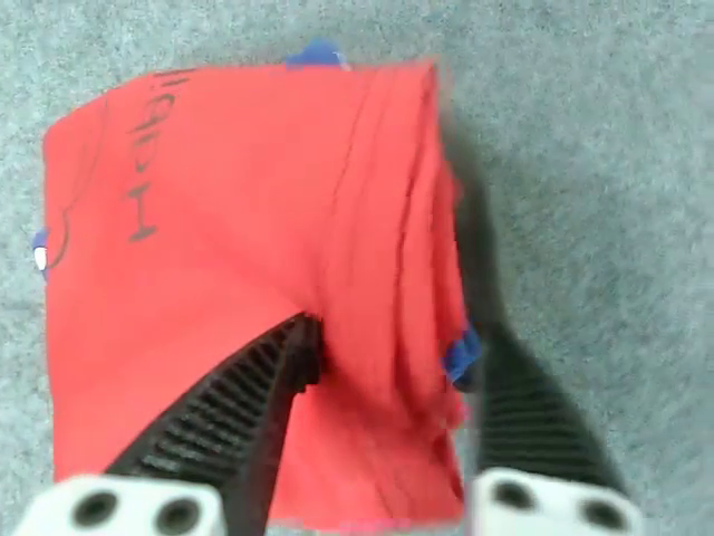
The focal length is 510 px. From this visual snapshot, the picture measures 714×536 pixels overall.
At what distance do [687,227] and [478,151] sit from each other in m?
0.106

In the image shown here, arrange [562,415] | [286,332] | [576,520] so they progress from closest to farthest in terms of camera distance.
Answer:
[576,520] < [562,415] < [286,332]

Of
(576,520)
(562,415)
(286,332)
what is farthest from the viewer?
(286,332)

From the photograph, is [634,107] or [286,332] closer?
[286,332]

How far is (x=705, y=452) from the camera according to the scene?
24.5 centimetres

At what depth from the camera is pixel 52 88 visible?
27.0 centimetres

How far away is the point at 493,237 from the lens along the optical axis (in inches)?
9.94

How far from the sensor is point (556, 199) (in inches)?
9.83

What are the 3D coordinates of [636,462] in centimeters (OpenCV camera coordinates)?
(13.9, 9.7, 24.8)

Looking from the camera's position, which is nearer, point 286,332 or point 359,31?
point 286,332

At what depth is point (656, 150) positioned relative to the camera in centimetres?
24.5

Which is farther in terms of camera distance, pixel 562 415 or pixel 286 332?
pixel 286 332

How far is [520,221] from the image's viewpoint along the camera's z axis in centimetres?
25.1

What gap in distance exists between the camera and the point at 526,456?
0.280 feet

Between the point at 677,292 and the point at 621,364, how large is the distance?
0.044m

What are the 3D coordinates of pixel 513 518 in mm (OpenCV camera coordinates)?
(23, 36, 71)

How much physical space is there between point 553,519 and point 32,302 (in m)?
0.284

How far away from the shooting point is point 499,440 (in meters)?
0.089

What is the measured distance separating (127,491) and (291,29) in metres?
0.239

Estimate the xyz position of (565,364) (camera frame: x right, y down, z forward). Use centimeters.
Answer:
(10.5, 5.0, 25.0)

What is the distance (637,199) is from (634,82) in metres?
0.057

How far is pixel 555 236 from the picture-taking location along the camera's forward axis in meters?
0.250

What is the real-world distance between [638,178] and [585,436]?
0.199 metres
